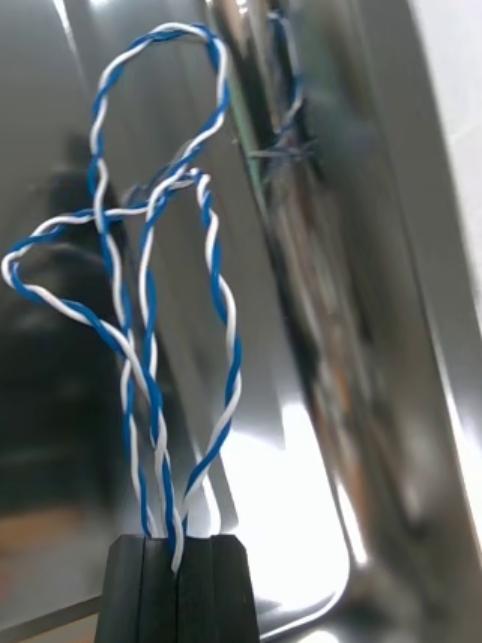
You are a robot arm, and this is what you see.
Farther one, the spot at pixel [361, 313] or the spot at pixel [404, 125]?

the spot at pixel [361, 313]

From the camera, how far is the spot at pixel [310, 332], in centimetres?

around 13.7cm

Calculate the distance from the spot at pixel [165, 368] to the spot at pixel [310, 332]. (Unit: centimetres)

around 3.3cm

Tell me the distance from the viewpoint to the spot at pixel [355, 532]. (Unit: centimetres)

around 15.2cm

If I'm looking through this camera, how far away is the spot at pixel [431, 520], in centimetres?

around 13.4cm

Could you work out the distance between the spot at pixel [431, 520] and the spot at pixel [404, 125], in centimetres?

around 8.3cm

